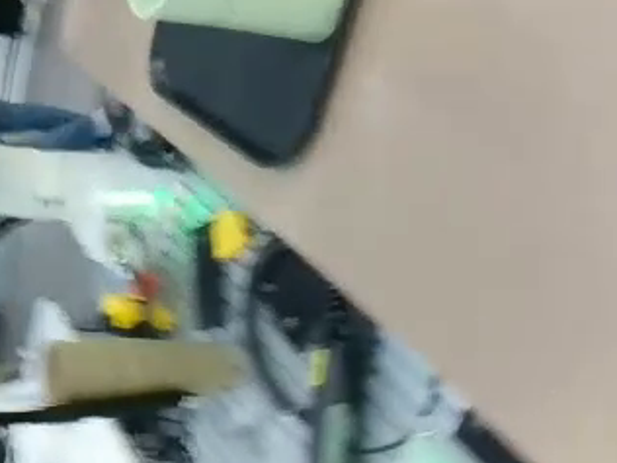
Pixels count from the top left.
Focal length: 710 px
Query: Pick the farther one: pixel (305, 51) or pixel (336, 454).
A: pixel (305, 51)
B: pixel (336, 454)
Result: B: pixel (336, 454)
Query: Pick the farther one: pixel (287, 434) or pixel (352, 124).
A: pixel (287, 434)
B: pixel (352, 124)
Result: A: pixel (287, 434)
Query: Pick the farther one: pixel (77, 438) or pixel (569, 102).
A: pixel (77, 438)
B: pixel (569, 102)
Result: A: pixel (77, 438)
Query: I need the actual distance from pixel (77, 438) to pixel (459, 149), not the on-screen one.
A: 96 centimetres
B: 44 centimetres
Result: A: 96 centimetres
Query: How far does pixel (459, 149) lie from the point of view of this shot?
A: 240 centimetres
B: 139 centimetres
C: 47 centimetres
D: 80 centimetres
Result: C: 47 centimetres
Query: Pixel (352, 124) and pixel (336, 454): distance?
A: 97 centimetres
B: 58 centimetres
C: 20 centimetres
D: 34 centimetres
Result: D: 34 centimetres
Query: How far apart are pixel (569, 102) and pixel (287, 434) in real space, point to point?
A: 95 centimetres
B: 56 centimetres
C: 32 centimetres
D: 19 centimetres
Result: B: 56 centimetres
